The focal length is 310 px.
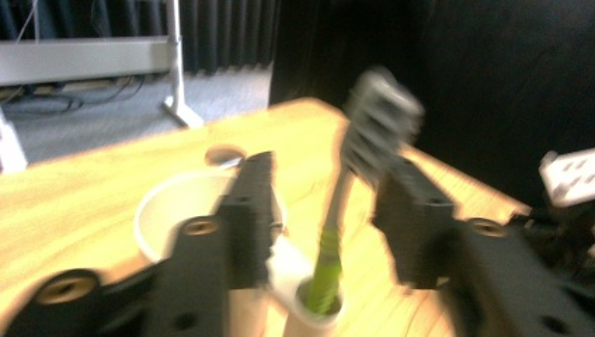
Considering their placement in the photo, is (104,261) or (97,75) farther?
(97,75)

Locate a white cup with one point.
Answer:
(171, 211)

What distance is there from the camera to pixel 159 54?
1.497 meters

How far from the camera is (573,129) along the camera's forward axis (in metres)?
0.920

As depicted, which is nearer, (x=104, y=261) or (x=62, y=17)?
(x=104, y=261)

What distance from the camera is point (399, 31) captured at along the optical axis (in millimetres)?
1182

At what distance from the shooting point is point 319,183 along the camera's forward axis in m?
0.360

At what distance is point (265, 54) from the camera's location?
2604 millimetres

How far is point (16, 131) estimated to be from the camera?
1.376 m

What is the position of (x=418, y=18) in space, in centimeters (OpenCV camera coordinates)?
(45.0, -55.6, 112.3)

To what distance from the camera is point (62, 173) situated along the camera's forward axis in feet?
0.991

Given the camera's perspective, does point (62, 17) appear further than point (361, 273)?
Yes

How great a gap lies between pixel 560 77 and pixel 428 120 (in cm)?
40.9

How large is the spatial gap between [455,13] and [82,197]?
120.8 cm

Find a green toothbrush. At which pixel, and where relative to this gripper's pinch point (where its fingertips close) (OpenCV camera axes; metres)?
(327, 264), offset (0.002, 0.029, 0.002)

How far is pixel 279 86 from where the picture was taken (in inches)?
58.45

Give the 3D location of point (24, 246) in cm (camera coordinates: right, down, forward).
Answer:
(-20.8, 5.9, 23.0)

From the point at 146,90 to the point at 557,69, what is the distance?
2.040m

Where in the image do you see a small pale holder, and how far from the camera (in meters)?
(313,320), 0.119 meters

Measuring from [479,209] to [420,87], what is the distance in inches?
36.90
